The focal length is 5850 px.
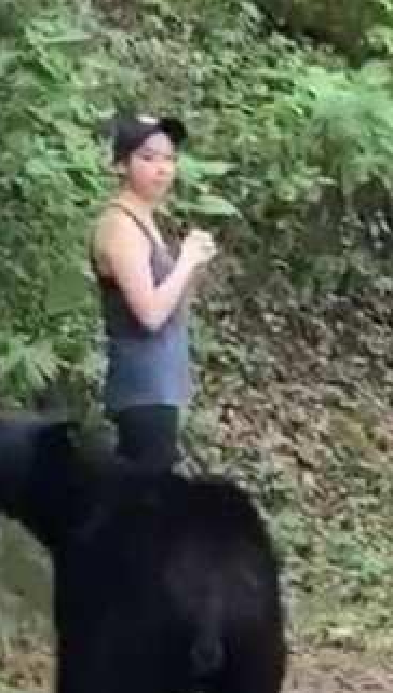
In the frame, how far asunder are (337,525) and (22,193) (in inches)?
260

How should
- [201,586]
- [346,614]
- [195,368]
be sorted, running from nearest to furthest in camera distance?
1. [201,586]
2. [346,614]
3. [195,368]

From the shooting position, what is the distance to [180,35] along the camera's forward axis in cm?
2892

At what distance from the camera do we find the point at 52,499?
54.3 feet

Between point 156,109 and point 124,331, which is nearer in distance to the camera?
point 124,331

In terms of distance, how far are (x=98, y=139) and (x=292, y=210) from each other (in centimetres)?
840

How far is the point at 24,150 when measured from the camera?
21.1m

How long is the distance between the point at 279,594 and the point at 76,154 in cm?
490

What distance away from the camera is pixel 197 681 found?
16.5m

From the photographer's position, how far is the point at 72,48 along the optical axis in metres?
21.1

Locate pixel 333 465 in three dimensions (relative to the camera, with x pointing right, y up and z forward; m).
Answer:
(0.69, -0.60, 29.41)

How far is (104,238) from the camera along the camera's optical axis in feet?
60.6

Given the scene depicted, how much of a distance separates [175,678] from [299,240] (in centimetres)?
1545

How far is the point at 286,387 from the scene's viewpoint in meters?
30.6

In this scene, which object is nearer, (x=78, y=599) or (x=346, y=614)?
(x=78, y=599)

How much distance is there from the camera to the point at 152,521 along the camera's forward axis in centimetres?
1640

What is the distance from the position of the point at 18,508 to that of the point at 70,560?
0.86ft

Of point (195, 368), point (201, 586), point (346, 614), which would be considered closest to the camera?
point (201, 586)

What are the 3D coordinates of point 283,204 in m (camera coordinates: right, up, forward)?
(0.44, 0.72, 29.75)

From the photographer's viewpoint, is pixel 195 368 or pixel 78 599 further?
pixel 195 368

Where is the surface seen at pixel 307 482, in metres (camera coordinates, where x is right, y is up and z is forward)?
(0.55, -0.67, 28.80)

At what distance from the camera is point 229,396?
29724 millimetres

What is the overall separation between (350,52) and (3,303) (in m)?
10.1
